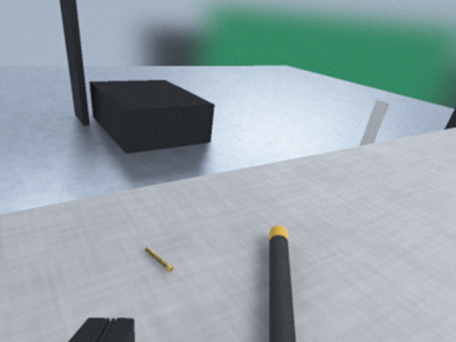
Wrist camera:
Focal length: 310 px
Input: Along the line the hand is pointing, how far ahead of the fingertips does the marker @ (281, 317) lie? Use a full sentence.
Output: Looking down the gripper's axis, the fingertips are behind the marker @ (281, 317) by 2.0 in.
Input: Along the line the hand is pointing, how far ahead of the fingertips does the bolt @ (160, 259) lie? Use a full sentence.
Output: Looking down the gripper's axis, the fingertips are behind the bolt @ (160, 259) by 3.7 in.
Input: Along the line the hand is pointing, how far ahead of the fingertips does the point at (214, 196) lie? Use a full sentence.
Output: Looking down the gripper's axis, the fingertips are behind the point at (214, 196) by 7.0 in.
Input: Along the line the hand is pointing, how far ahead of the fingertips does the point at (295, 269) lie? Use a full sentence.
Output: Looking down the gripper's axis, the fingertips are behind the point at (295, 269) by 3.9 in.
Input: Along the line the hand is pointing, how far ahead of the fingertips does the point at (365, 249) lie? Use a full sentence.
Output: Looking down the gripper's axis, the fingertips are behind the point at (365, 249) by 5.0 in.
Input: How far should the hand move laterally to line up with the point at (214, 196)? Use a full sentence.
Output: I need to move sideways to line up with the point at (214, 196), and the move is 1.6 in to the right.
